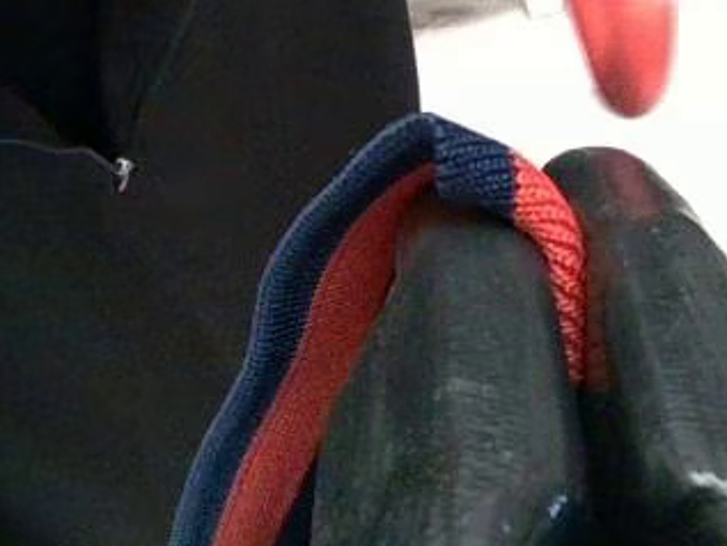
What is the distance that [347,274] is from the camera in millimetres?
92

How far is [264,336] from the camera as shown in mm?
100

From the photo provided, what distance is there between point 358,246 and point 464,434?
3.4 centimetres

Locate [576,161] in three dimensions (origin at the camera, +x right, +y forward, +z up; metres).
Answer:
(0.021, 0.089, 0.011)

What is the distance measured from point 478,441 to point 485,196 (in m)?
0.02

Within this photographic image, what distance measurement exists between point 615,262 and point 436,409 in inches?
0.79

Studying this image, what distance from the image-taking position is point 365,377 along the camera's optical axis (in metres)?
0.07

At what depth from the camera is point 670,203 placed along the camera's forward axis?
0.08 m

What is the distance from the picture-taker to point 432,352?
63 mm

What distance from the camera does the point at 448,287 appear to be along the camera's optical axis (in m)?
0.07

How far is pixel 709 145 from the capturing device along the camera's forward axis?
902 millimetres

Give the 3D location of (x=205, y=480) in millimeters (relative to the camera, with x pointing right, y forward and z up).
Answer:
(-18, 109, -23)

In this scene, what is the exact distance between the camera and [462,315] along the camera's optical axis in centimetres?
6.5

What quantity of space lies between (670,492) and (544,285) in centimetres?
1.8

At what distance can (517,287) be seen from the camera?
0.221ft

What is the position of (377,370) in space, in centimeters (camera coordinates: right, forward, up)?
(0.1, 6.5, -0.7)
